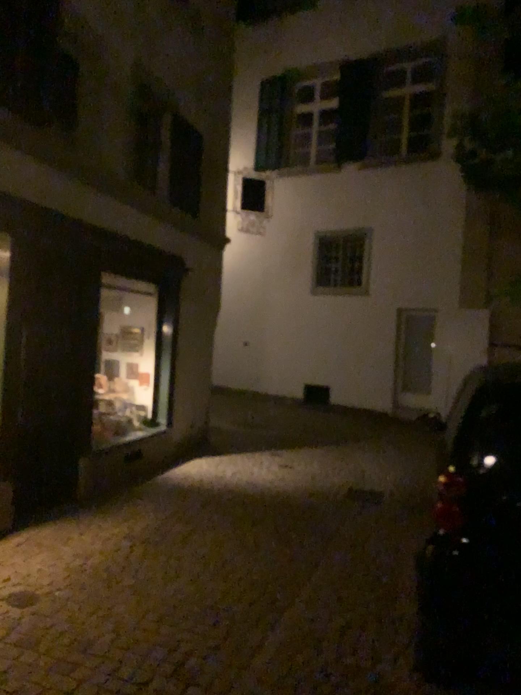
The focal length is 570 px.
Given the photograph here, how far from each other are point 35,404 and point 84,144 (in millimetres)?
2172

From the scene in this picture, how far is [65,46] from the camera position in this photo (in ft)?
14.3

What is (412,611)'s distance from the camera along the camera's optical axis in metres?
3.51

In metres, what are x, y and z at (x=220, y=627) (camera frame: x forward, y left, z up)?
(3.17, 0.22, -1.59)

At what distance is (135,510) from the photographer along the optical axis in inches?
193

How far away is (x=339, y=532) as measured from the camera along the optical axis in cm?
482

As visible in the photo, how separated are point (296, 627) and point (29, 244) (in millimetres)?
3221

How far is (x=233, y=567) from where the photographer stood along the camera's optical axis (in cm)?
396

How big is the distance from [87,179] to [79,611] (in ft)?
10.9

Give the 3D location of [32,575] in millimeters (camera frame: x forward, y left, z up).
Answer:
(3529, 1403, -1456)

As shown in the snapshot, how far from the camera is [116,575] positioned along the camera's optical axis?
3.64 meters

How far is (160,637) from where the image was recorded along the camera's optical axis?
301 centimetres

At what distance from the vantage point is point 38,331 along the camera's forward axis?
4500mm

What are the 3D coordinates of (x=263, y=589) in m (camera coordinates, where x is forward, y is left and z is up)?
(3.68, -0.02, -1.60)

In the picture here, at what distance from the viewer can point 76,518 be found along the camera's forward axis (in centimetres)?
457
